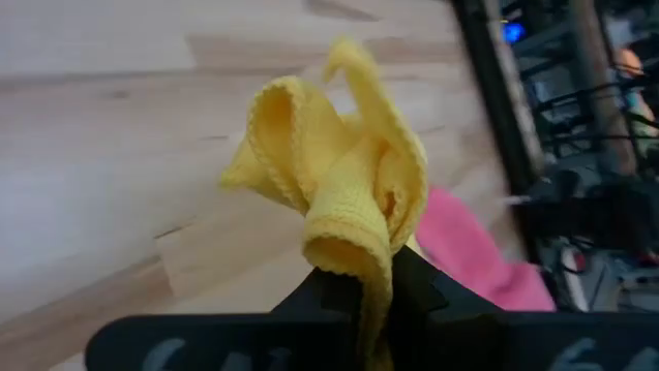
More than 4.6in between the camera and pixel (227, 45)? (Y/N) Y
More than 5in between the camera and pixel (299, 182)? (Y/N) N
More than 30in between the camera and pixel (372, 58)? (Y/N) N
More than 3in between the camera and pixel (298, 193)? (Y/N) Y
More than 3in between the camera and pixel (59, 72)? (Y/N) Y
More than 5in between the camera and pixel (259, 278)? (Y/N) Y
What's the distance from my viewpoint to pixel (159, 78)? 8in
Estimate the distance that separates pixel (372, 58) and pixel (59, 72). 10in
